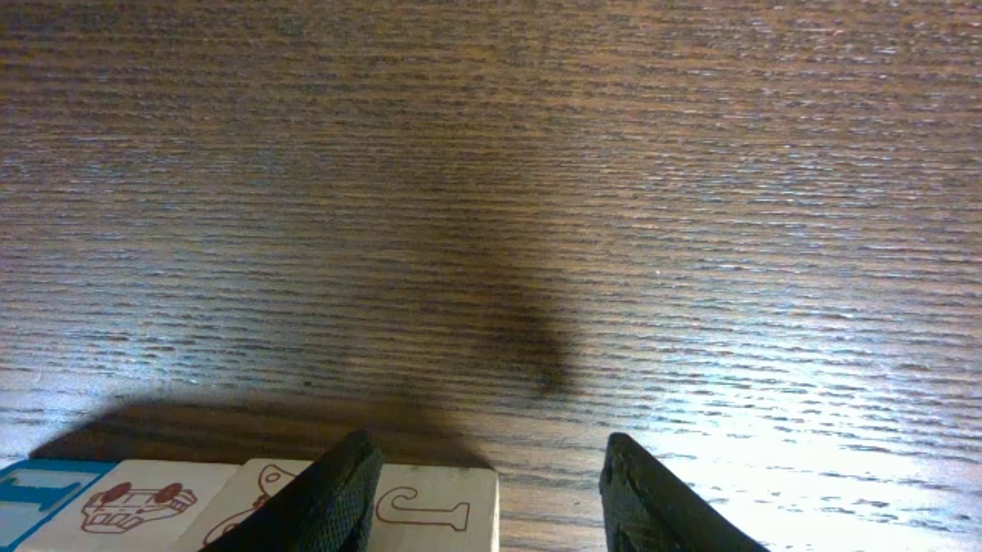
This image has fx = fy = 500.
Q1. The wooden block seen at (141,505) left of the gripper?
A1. yep

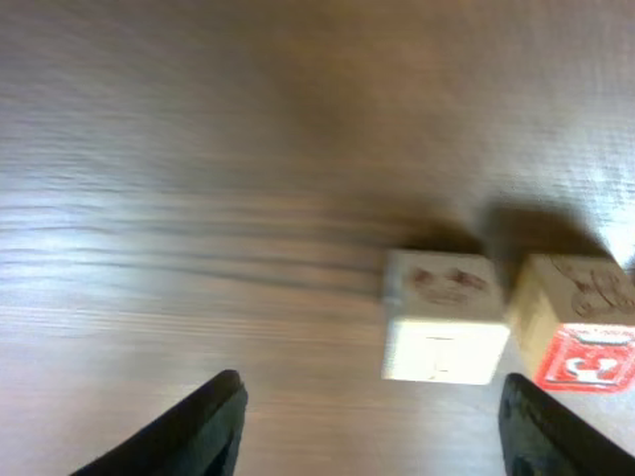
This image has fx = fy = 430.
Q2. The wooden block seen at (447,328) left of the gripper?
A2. nope

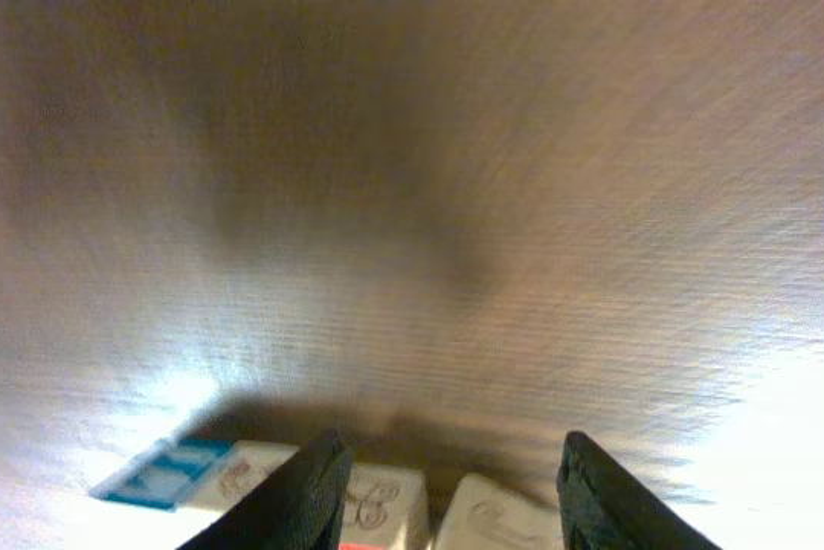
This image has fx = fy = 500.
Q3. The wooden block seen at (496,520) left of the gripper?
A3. nope

